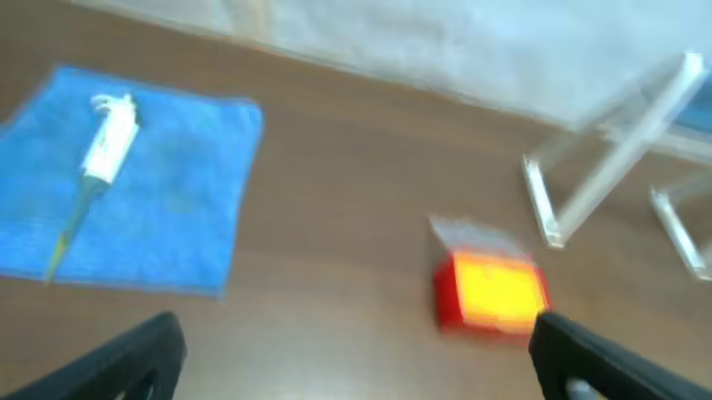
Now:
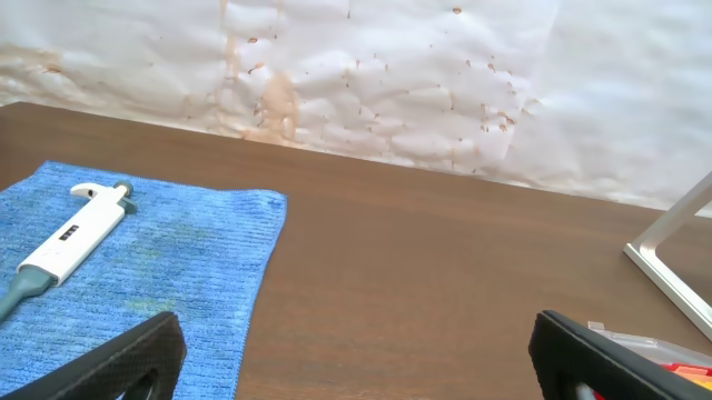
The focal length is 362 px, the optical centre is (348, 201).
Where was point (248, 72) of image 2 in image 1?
out of view
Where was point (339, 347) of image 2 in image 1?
[296, 232]
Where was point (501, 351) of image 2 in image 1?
[398, 237]
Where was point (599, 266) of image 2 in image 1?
[494, 177]
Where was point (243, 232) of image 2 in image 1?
[230, 144]
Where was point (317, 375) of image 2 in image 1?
[281, 248]
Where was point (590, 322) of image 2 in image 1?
[465, 220]
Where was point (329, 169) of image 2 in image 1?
[301, 75]
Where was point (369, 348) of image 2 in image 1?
[315, 233]
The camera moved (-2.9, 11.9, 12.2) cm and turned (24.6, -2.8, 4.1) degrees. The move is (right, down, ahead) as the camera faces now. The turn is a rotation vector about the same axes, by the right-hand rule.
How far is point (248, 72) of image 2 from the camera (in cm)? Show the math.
Match in image 1: out of view, so can't triangulate
Depth ≈ 56.1 cm
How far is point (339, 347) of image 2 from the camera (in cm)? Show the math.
Match in image 1: (296, 232)
Lens distortion: small
With the camera's turn undone = (296, 232) rotated by (-24.6, 2.8, -4.1) degrees = (317, 409)
Parallax in y = 409 - 347 = 62 px
Pixels from centre = 409 - 201 = 208 px
Depth = (focal length · move down - pixels from centre · move ahead) / parallax = (362 · 11.9 - 208 · 12.2) / 62 = (4307.8 - 2537.6) / 62 = 1770.2 / 62 = 28.6 cm
